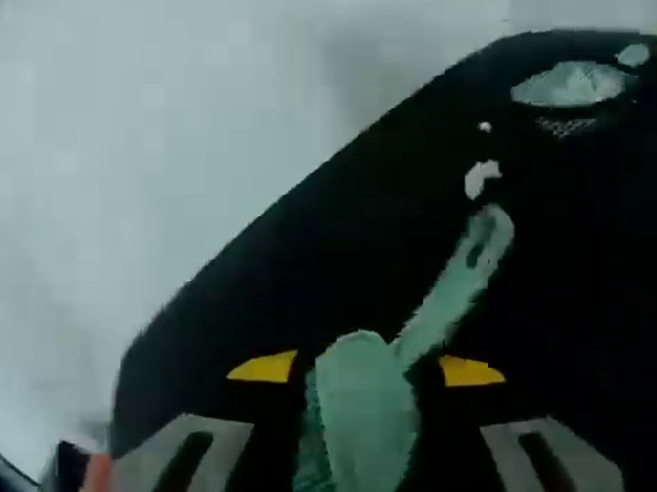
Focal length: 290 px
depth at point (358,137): 49.3 centimeters.
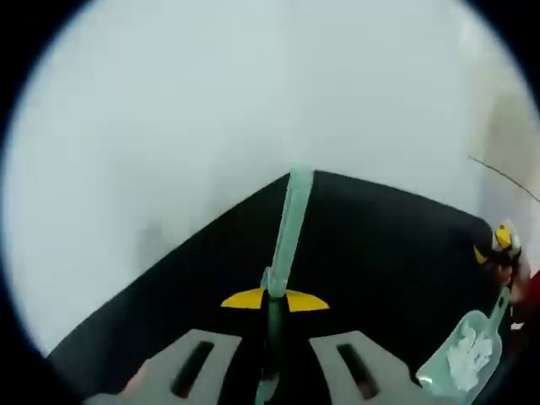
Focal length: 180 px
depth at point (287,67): 43.4 centimeters.
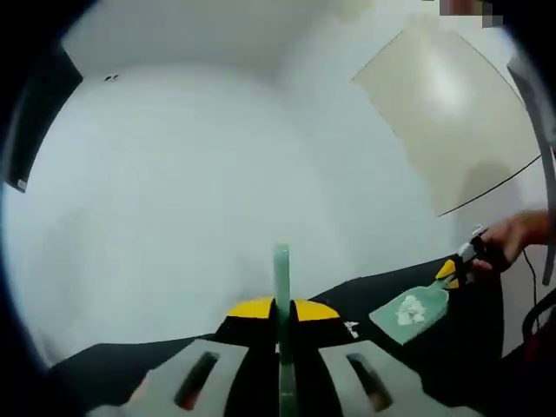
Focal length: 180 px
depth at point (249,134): 92.1 centimeters.
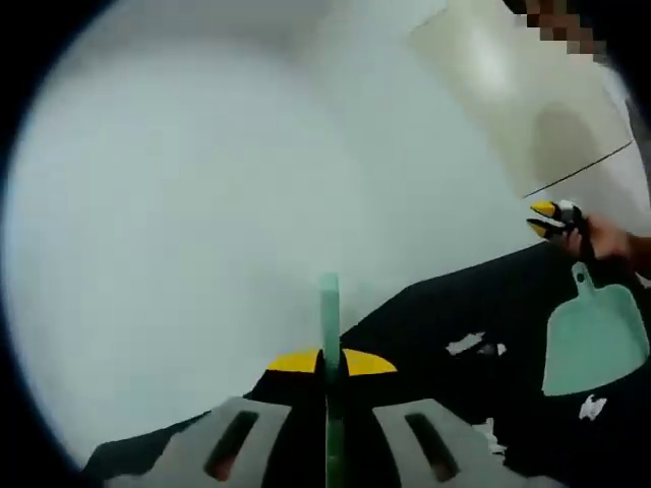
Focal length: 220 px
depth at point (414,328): 41.2 centimeters.
